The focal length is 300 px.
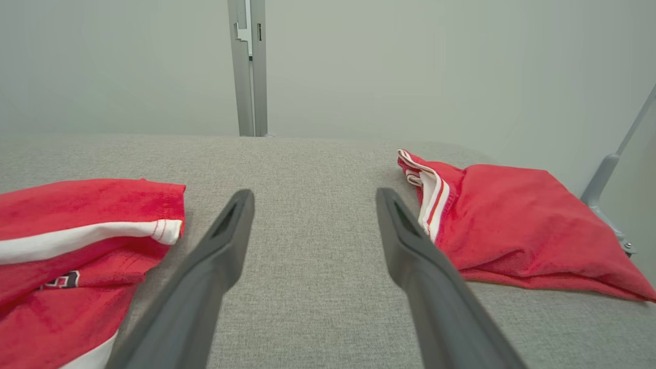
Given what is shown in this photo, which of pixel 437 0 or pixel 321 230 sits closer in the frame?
pixel 321 230

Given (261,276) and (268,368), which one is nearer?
(268,368)

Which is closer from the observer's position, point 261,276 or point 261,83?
point 261,276

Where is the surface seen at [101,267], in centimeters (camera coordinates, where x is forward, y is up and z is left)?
(18.9, -5.5, 15.0)

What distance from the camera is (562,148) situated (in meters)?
0.863

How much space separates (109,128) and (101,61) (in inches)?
6.58

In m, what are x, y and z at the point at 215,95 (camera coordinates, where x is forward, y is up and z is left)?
(0.706, 0.214, 0.270)

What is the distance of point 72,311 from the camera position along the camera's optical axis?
17.1 cm

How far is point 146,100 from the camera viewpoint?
694 mm

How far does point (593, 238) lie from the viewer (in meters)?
0.283

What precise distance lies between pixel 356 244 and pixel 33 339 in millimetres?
230

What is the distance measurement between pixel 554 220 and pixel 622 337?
0.099 meters

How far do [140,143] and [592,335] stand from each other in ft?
1.720

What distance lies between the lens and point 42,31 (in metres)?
0.590

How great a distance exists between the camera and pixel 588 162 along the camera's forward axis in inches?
35.22

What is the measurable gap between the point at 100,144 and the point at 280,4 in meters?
0.457

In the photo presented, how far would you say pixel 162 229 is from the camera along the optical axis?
207 millimetres

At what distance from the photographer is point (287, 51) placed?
677 mm

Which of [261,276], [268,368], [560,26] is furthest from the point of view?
[560,26]

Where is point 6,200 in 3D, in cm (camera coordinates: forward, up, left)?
(20.7, -1.3, 24.8)

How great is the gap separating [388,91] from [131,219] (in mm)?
648

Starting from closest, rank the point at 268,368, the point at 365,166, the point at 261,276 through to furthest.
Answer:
the point at 268,368, the point at 261,276, the point at 365,166

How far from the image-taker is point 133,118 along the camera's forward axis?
71.5 cm
